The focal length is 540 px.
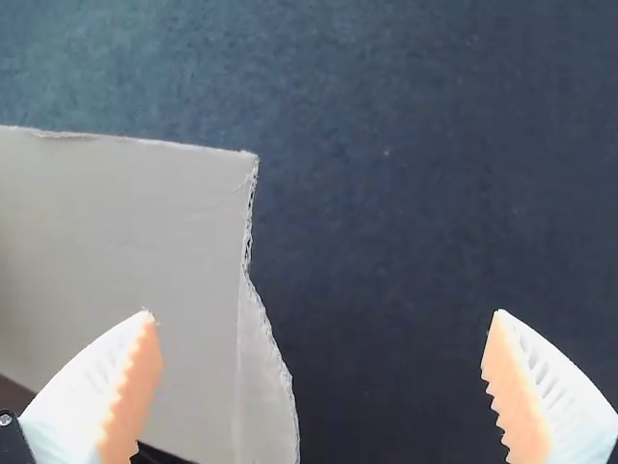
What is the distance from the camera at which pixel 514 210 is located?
12.04 inches

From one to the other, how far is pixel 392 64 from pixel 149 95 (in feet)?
0.57

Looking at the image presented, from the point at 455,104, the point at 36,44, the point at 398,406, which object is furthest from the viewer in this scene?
the point at 36,44

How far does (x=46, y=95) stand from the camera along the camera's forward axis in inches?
14.29

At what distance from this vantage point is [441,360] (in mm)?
289

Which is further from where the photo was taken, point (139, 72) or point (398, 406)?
point (139, 72)

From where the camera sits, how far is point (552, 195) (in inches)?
12.00

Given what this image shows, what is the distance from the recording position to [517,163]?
313 millimetres

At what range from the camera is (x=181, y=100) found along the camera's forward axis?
34.9 centimetres

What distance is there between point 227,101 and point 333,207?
0.346 feet

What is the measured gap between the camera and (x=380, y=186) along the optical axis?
31.9 centimetres

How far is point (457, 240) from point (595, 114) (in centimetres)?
14.4

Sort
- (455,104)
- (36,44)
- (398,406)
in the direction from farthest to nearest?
(36,44), (455,104), (398,406)

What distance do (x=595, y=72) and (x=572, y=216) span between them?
12.2 centimetres

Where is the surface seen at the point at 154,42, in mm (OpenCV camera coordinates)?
(-125, -155, 365)

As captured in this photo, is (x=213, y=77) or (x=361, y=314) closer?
(x=361, y=314)

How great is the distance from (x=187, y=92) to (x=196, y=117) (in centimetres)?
2.3

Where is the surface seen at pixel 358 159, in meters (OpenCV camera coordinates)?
(0.026, -0.052, 0.325)

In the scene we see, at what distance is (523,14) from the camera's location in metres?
0.34

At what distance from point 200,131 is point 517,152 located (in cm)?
20.8

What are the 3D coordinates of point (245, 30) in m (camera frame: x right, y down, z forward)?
(-0.052, -0.157, 0.361)

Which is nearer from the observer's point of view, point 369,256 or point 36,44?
point 369,256

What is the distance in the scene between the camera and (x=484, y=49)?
33.7 centimetres
